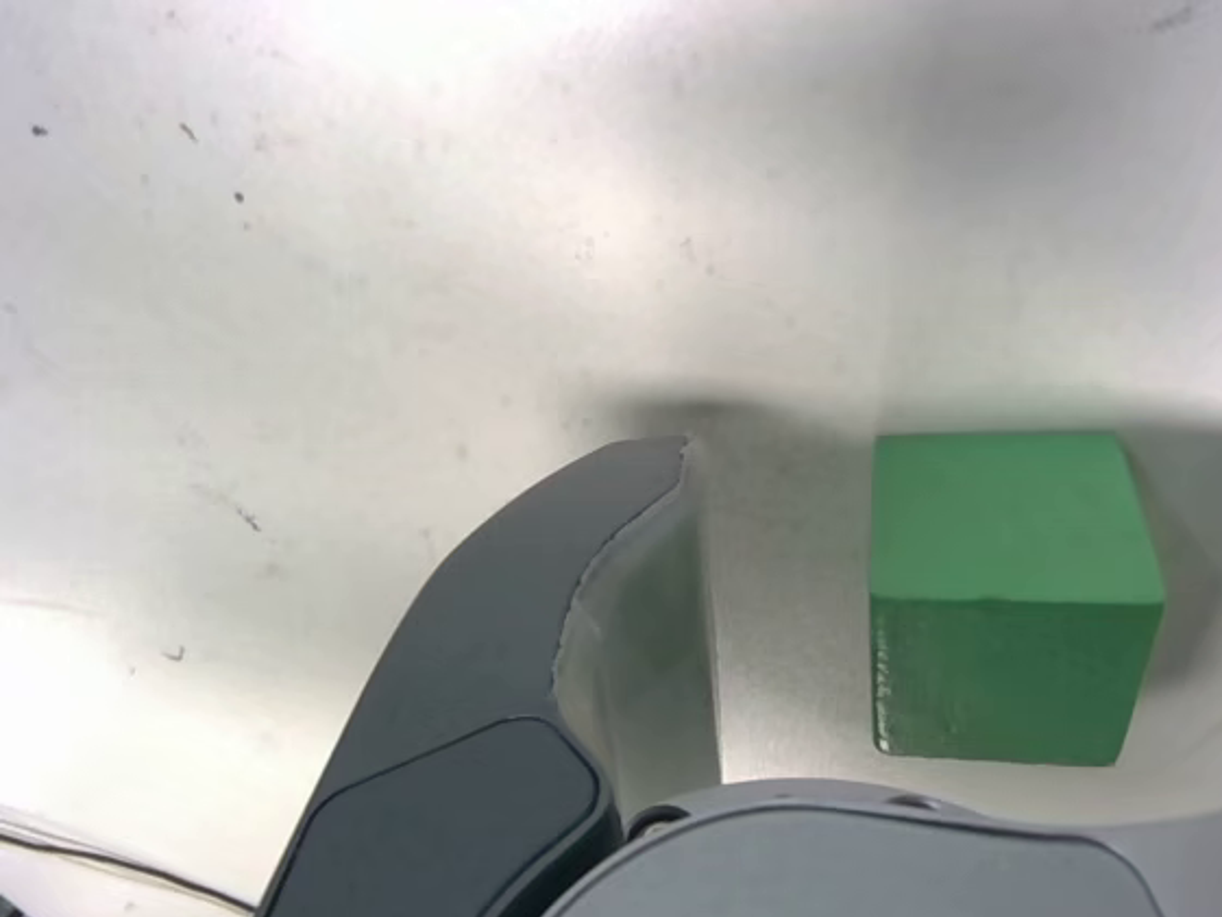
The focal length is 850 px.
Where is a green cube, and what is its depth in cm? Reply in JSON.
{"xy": [1018, 597], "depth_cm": 11.9}
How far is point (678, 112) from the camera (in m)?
0.12
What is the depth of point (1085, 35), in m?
0.10
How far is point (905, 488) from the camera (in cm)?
13.9
